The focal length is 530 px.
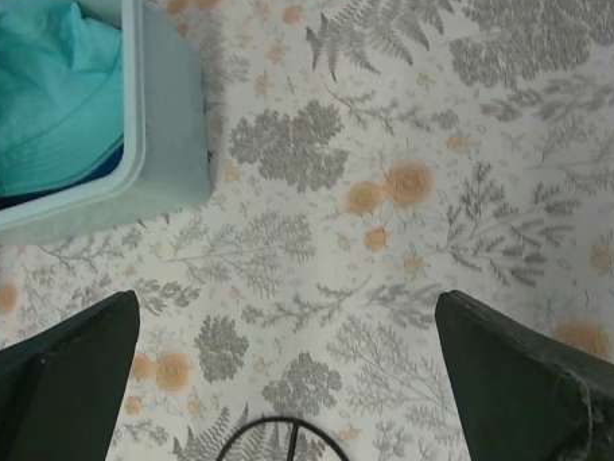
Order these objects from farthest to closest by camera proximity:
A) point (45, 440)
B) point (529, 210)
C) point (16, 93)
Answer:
1. point (16, 93)
2. point (529, 210)
3. point (45, 440)

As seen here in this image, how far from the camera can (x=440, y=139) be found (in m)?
0.456

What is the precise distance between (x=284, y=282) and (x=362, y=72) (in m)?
0.209

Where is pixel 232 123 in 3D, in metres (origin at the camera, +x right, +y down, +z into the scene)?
(-0.077, -0.111, 0.542)

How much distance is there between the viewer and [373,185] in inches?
18.56

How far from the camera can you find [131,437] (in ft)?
1.708

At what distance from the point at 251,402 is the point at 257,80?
0.317m

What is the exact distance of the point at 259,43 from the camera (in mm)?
548

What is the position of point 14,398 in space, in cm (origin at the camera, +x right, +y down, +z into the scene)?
(-4.6, 2.6, 8.1)

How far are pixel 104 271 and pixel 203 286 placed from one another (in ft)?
0.436

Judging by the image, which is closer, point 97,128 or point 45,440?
point 45,440

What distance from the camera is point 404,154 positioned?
18.32 inches

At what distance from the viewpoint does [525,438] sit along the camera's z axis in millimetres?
94

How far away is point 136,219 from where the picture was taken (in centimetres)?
55.5

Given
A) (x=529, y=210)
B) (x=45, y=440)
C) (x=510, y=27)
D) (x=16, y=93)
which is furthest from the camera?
(x=16, y=93)

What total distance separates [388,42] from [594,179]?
216mm

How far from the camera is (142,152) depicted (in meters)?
0.399

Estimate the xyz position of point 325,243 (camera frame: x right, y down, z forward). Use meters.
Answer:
(0.016, 0.012, 0.479)

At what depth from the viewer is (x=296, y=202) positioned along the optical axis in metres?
0.497

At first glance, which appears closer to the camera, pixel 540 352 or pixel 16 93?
pixel 540 352

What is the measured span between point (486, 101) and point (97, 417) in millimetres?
413

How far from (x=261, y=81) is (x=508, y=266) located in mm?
298
